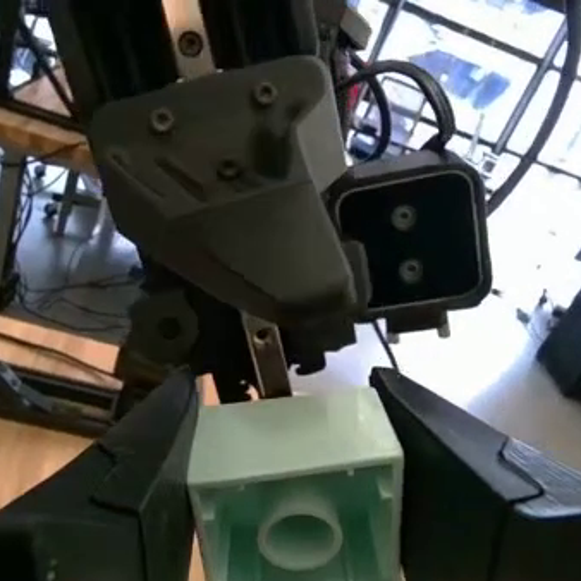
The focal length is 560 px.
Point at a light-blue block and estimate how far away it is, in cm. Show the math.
Position in the image: (296, 456)
Endpoints: (195, 511), (399, 498)
Size in the image = sqrt((399 - 195)^2 + (511 - 498)^2) = 204 px
Actual size ≈ 3.0 cm
Depth = focal length * actual size / size in the image = 560 * 3.0 / 204 = 8.2 cm
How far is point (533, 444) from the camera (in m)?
2.774
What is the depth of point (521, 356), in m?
3.680
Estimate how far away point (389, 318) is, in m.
0.187
